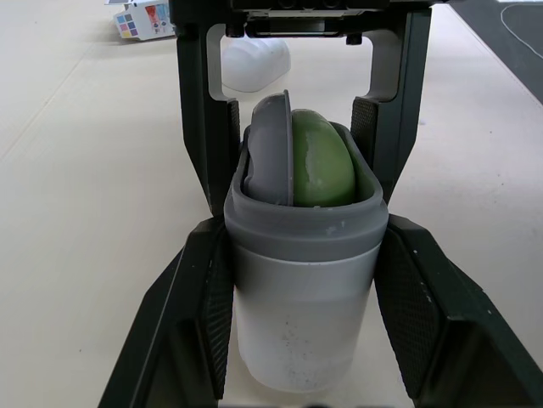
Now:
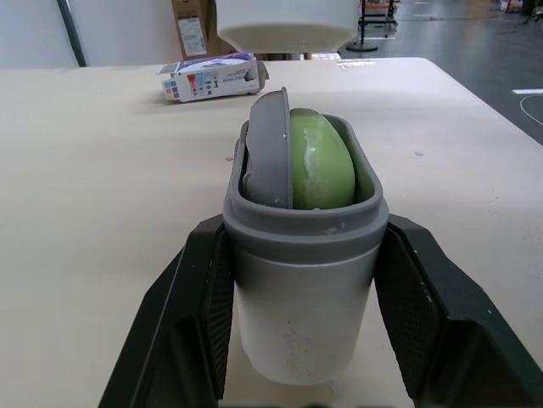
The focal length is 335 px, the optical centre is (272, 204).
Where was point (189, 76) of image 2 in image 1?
[148, 8]
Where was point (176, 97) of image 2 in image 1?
[134, 35]
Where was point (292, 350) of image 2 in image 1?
moved
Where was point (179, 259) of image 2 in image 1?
on the gripper
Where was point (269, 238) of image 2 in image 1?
moved
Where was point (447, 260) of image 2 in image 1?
on the gripper
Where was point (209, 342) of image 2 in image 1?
on the gripper
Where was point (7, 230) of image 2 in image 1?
out of view
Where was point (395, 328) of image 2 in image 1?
on the gripper
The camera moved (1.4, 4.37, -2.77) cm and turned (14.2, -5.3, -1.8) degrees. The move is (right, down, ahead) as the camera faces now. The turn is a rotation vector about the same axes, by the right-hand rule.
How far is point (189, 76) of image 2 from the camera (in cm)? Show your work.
Same point in image 1: (148, 8)
Lens distortion: small
Corrected for the turn = (148, 8) rotated by (-14.2, 5.3, 1.8) degrees = (197, 108)
Disparity in y = 108 - 76 = 32 px
Pixels from centre = 108 - 204 = -96 px
Depth = (focal length * move down - pixels from centre * move ahead) / disparity = (335 * 4.37 - (-96) * (-2.77)) / 32 = (1463.95 - 265.92) / 32 = 1198.03 / 32 = 37.4 cm
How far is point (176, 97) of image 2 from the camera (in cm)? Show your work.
Same point in image 1: (134, 35)
Lens distortion: small
Corrected for the turn = (134, 35) rotated by (-14.2, 5.3, 1.8) degrees = (183, 130)
Disparity in y = 130 - 97 = 33 px
Pixels from centre = 130 - 204 = -74 px
Depth = (focal length * move down - pixels from centre * move ahead) / disparity = (335 * 4.37 - (-74) * (-2.77)) / 33 = (1463.95 - 204.98) / 33 = 1258.97 / 33 = 38.2 cm
